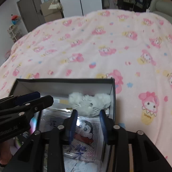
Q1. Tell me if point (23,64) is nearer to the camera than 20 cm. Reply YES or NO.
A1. NO.

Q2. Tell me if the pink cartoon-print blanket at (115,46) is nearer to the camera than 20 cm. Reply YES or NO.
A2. NO.

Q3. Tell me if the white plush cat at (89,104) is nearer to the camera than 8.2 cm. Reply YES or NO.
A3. NO.

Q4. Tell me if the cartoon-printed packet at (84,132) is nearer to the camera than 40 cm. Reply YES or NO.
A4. YES.

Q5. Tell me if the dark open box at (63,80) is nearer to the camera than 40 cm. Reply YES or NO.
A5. YES.

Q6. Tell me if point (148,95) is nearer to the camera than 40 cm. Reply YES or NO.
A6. YES.

